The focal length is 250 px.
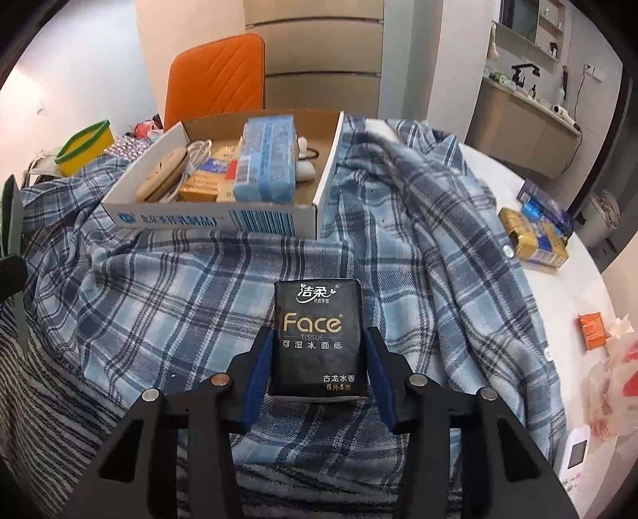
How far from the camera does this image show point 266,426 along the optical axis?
11.4 cm

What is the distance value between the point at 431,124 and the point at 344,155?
0.997 metres

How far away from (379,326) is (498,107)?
129.2 cm

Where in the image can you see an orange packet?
(592, 325)

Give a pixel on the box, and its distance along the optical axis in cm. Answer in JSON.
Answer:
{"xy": [327, 168], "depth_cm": 17.7}

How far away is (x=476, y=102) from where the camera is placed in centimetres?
76.0

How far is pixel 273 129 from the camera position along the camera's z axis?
165 millimetres

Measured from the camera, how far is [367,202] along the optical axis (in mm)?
216

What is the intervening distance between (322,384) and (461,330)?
9.4cm

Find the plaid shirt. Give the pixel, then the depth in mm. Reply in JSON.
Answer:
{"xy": [419, 248], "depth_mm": 178}

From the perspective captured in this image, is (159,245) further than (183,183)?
No

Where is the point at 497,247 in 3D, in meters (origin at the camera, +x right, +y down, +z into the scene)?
(0.128, -0.016, 0.141)

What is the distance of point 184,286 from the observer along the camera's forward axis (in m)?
0.165

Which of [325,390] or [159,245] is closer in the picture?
[325,390]

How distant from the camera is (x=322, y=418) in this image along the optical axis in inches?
4.62

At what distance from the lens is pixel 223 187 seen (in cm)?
18.5

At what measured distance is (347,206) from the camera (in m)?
0.199

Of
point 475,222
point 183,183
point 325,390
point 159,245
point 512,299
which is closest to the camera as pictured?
point 325,390

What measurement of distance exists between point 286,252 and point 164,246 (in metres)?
0.119

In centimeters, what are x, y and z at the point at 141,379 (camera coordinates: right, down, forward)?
(-12.0, 7.5, 12.1)
